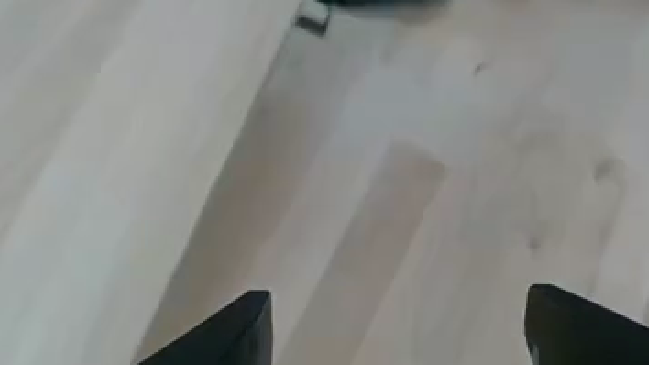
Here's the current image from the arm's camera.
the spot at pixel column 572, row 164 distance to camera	48 cm
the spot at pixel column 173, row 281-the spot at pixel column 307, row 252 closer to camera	The spot at pixel column 173, row 281
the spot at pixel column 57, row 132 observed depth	29 cm
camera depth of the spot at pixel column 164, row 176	29 cm
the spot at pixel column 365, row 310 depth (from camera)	42 cm
